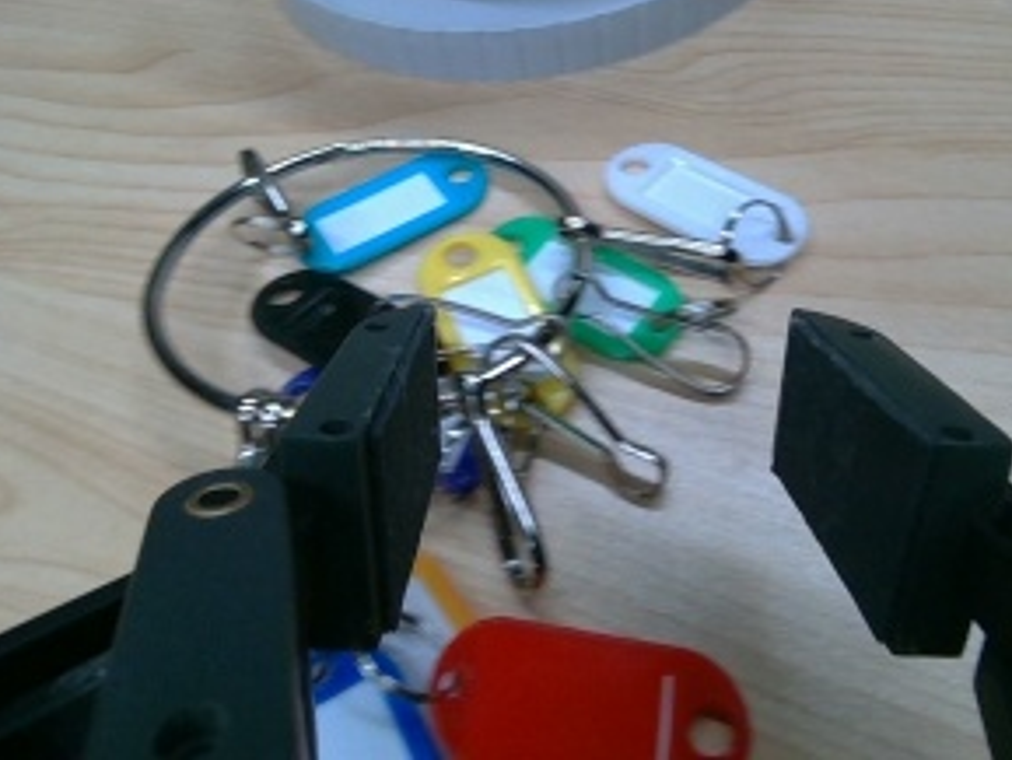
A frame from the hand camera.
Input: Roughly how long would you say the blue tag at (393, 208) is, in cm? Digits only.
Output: 4.4
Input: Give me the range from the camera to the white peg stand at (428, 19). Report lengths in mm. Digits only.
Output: 195
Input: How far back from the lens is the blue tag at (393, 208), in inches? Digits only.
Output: 6.9
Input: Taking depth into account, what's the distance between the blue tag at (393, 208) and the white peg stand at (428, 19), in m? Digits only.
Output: 0.056
